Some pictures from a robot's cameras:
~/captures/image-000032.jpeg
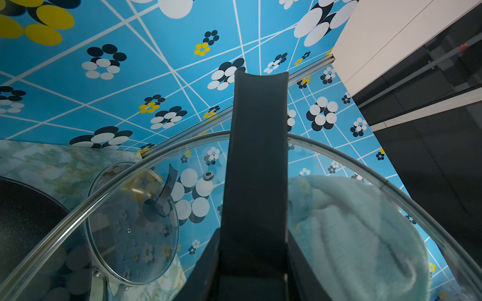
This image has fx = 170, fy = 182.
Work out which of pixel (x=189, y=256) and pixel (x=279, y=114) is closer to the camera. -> The closer one is pixel (x=279, y=114).
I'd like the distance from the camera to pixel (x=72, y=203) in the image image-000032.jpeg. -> Approximately 412 mm.
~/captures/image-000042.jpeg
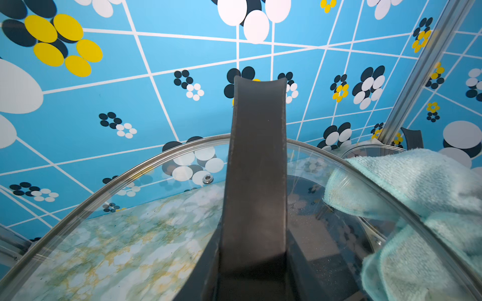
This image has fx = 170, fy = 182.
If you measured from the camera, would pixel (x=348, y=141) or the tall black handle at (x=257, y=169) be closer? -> The tall black handle at (x=257, y=169) is closer to the camera.
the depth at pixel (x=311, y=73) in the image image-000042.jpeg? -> Pixel (x=311, y=73) in the image image-000042.jpeg sits about 446 mm away.
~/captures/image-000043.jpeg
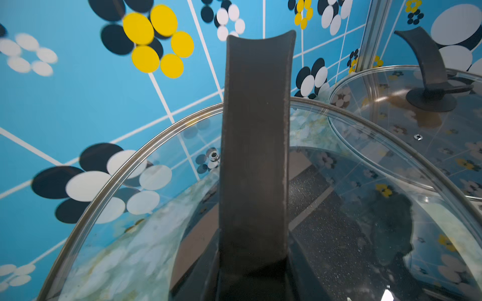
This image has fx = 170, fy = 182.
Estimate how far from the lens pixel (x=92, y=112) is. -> Around 236 mm.
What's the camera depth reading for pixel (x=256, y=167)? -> Depth: 80 mm.
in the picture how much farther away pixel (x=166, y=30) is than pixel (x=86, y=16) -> About 49 mm.
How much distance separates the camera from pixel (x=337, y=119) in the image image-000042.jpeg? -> It's roughly 579 mm from the lens.
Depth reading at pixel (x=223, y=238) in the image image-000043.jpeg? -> Looks like 77 mm.
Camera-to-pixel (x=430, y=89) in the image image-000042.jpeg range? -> 541 mm from the camera.
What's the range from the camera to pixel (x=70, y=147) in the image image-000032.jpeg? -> Pixel (x=70, y=147) in the image image-000032.jpeg sits about 469 mm away.
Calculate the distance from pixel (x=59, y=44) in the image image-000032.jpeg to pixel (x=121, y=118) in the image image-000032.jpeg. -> It comes to 249 mm.
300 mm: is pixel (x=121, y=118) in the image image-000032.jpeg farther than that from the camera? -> yes
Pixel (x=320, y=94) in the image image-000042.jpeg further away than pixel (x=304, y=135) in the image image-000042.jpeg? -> no
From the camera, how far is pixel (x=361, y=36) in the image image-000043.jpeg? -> I'd estimate 526 mm.
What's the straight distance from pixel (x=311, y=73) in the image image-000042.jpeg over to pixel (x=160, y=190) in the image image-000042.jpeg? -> Somewhere around 532 mm.
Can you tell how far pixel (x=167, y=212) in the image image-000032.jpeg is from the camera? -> Somewhere near 578 mm.
